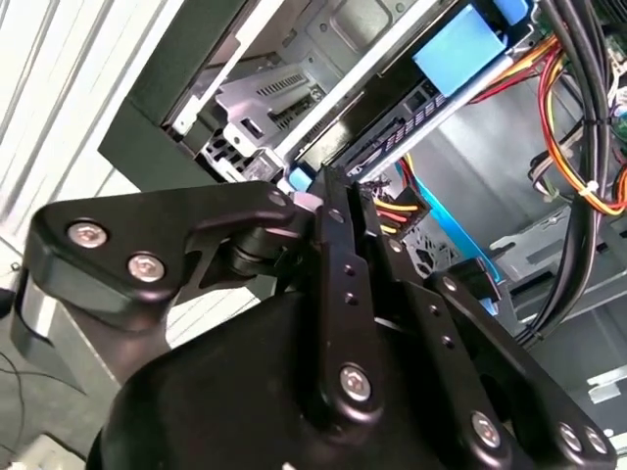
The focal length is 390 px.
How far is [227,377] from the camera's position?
0.207ft

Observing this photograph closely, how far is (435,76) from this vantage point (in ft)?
0.49

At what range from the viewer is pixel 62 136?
40.2 centimetres

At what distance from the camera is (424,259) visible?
1.010 ft

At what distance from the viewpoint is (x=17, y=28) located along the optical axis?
14.00 inches

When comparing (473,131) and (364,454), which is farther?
(473,131)

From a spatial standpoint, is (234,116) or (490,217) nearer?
(234,116)

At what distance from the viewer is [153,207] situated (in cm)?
8.6

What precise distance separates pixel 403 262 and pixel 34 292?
92 millimetres

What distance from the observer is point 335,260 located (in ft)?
0.31

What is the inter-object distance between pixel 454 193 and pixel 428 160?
0.04m

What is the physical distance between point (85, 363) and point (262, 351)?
3.1cm

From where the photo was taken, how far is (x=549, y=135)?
0.21m

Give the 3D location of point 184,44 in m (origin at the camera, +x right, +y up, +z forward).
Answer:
(-0.050, 0.074, 0.150)

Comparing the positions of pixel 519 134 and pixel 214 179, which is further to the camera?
pixel 519 134

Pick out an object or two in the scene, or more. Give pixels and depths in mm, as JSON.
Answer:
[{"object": "disk", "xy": [460, 54], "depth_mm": 144}]

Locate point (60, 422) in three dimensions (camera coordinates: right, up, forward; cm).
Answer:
(-144.1, -108.7, 219.2)

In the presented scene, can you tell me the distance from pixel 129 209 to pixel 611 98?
253 millimetres
